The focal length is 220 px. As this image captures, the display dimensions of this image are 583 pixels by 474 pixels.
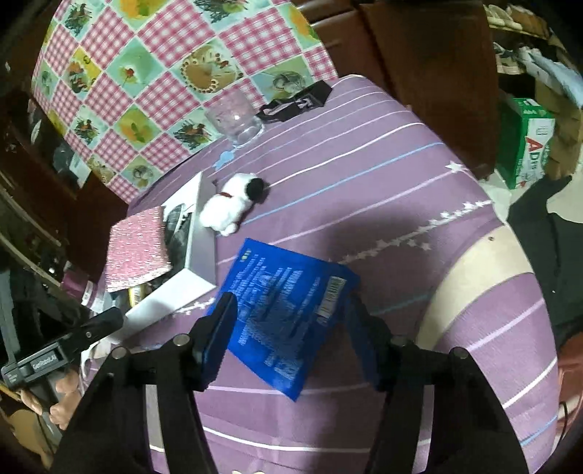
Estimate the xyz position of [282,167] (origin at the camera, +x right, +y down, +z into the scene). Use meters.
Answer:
(-0.007, -0.092, 0.273)

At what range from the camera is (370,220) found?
0.17m

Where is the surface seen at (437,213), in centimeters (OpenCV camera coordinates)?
(11.1, -2.0, 13.9)

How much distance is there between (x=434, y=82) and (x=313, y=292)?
572 millimetres

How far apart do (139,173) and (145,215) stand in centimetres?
46.9

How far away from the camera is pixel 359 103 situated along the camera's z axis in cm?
27.4

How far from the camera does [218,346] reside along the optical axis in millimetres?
77

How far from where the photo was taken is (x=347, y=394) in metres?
0.11

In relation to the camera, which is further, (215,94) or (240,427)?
(215,94)

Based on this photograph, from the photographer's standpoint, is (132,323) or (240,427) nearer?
(240,427)

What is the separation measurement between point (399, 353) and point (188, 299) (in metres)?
0.21

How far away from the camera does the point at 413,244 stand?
0.14 m

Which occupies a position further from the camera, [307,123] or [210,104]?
[210,104]

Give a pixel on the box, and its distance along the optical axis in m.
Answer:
(174, 295), 0.208 m

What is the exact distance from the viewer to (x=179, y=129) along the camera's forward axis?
0.46 m

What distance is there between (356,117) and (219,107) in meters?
0.23

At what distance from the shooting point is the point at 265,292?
17.5 cm

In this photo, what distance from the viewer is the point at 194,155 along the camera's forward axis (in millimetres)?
536
